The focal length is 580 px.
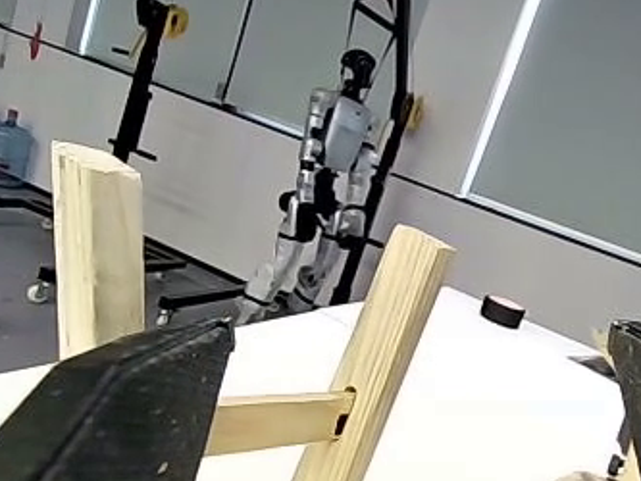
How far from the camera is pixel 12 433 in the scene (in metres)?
0.065

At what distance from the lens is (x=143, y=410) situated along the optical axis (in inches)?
2.95

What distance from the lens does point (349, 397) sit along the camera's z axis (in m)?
0.253

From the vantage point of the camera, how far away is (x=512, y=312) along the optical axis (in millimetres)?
1122

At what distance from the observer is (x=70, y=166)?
6.50 inches

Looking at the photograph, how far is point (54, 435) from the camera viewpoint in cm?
6.4

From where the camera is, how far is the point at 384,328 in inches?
9.69
